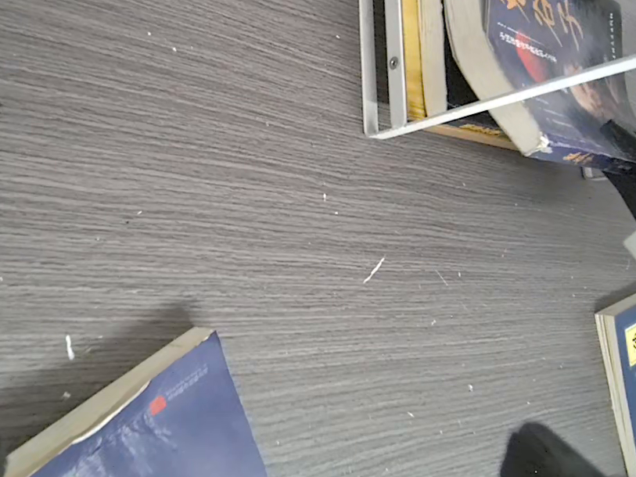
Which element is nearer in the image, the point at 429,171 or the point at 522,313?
the point at 429,171

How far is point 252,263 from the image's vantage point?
28.7 cm

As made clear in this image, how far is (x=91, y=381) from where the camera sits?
234 millimetres

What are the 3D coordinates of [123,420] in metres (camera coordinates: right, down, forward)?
(-0.082, 0.070, 0.222)

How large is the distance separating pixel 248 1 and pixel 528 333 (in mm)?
320

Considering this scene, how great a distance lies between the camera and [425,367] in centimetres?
36.9

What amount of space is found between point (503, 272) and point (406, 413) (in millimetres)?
140

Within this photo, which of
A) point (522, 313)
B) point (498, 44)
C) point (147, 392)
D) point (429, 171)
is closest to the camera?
point (147, 392)

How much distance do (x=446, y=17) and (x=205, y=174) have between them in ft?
0.573

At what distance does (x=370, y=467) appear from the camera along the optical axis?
1.092 feet

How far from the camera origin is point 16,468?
0.199 m

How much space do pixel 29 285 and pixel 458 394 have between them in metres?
0.287

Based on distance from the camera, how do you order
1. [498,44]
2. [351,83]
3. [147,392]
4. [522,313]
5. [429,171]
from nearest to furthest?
[147,392], [498,44], [351,83], [429,171], [522,313]

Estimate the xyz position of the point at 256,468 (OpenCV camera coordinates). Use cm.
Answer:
(-3.2, 10.2, 27.1)

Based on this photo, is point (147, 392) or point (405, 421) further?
point (405, 421)

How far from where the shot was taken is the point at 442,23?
31.8 centimetres

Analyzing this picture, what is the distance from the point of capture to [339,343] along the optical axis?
0.324m

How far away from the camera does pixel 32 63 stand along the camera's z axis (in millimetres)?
216

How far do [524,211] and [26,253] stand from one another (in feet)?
1.253

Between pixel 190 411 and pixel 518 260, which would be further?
pixel 518 260

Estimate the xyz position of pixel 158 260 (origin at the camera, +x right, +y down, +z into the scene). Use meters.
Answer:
(-0.079, 0.009, 0.253)

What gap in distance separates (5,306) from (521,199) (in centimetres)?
38.9

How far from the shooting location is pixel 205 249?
0.269m
